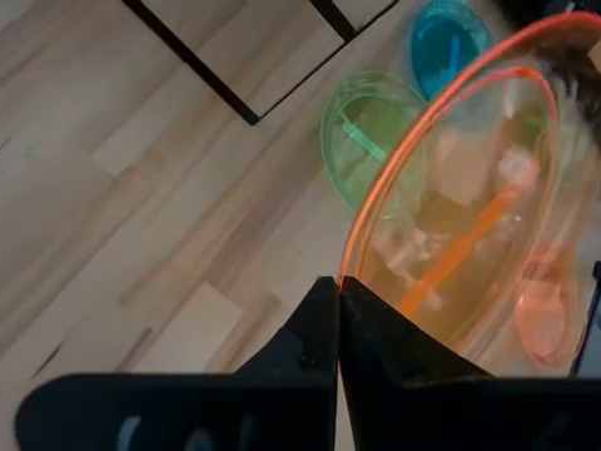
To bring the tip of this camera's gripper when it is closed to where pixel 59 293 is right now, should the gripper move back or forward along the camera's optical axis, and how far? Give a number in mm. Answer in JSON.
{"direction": "forward", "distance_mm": 157}

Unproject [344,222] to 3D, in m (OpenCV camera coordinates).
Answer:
(0.042, -0.003, 0.381)

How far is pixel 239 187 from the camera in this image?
13.18 inches

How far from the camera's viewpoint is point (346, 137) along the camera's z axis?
39.2cm

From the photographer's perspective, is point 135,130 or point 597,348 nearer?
point 135,130

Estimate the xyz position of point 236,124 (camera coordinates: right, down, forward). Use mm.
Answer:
(-53, -84, 338)

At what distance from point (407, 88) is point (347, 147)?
4.40 inches

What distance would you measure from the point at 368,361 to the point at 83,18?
325 mm

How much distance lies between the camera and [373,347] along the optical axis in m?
0.07

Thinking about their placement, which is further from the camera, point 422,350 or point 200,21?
point 200,21

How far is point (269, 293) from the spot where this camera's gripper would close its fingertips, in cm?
23.5

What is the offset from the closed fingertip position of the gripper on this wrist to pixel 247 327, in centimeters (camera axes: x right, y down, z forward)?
(-5.4, 6.2, 21.6)

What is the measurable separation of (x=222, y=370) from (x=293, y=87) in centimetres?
25.0

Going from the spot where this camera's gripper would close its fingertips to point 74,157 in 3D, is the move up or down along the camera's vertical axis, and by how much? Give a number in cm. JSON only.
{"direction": "up", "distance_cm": 6.7}

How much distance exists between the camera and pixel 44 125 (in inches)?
10.69

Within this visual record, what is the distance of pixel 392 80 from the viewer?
1.406ft

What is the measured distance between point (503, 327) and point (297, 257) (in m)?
0.29

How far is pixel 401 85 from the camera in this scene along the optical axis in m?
0.43

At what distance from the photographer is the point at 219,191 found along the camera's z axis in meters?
0.33

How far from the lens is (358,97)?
15.92 inches

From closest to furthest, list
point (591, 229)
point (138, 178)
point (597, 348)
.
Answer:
point (138, 178) < point (591, 229) < point (597, 348)

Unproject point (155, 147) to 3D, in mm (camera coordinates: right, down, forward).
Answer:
(-108, -59, 305)

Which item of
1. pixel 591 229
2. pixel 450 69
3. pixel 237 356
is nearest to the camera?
pixel 237 356

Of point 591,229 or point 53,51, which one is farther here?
point 591,229

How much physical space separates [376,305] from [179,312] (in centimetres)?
24.5

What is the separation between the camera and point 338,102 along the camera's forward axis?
39.2 cm

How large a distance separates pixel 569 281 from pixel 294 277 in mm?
421
